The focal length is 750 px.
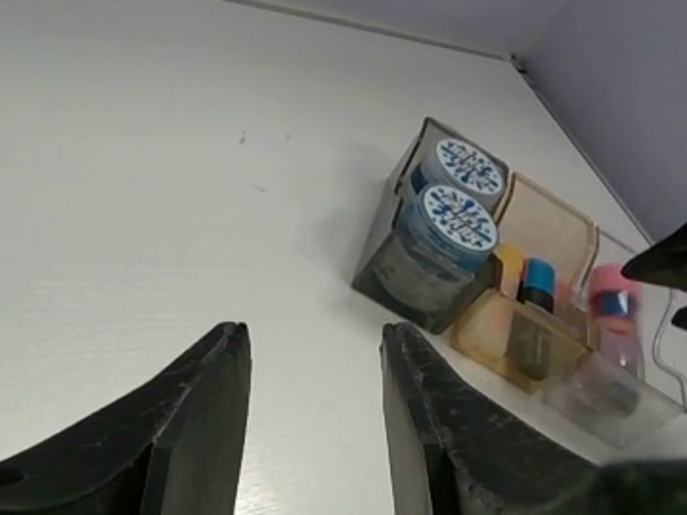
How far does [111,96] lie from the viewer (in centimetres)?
52.6

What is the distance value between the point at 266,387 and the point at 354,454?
0.205ft

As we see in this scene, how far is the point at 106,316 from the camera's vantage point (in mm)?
404

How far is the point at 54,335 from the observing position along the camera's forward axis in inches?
15.03

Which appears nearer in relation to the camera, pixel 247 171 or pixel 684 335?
pixel 247 171

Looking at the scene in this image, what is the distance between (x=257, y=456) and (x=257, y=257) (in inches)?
5.65

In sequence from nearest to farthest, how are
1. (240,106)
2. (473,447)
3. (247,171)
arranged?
(473,447), (247,171), (240,106)

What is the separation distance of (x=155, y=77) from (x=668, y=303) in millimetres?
499

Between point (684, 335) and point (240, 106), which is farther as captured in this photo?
point (684, 335)

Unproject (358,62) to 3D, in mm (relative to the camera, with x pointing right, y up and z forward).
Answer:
(15, 194, 742)

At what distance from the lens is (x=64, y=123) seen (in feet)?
1.592

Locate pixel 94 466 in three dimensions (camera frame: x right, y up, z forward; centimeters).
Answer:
(-2.6, -2.2, 7.7)

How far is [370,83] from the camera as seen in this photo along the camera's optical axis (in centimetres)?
72.3

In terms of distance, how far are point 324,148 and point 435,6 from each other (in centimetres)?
34.2

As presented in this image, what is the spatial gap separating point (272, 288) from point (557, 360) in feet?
0.651

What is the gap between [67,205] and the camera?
17.39 inches

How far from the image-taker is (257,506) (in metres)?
0.374

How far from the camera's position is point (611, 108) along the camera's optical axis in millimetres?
889

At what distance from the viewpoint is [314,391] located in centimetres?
44.0

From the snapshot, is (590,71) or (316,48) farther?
(590,71)

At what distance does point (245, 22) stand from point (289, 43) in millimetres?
45

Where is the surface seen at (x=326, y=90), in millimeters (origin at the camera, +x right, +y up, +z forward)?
(-16, 150, 674)

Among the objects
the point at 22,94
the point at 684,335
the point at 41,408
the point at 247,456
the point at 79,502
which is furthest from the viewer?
the point at 684,335
